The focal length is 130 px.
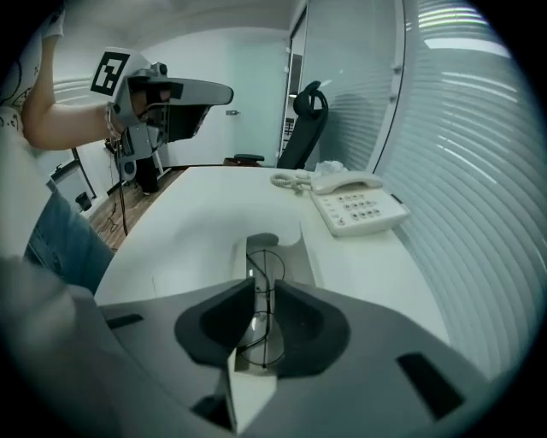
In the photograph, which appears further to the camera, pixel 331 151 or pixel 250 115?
pixel 250 115

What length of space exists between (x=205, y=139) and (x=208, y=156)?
0.314 meters

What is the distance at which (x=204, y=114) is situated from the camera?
146 millimetres

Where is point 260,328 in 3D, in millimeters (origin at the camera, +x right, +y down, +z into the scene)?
(-11, 121, 115)

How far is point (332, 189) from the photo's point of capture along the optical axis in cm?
28.1

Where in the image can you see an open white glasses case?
(301, 249)

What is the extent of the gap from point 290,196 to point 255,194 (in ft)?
0.279

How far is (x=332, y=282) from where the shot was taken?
0.525 ft

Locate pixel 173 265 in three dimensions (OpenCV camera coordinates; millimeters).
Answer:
(-142, 71, 155)

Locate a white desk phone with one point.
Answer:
[354, 205]

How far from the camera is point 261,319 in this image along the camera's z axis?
0.122 metres

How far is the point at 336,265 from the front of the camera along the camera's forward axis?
7.12 inches

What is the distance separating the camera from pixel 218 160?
2283 millimetres

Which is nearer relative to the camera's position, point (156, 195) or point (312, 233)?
point (312, 233)

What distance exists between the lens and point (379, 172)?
1.069 ft

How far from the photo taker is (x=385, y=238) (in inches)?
9.04

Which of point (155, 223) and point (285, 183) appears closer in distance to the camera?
point (155, 223)

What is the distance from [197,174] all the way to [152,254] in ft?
0.997

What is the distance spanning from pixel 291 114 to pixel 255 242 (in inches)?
93.67
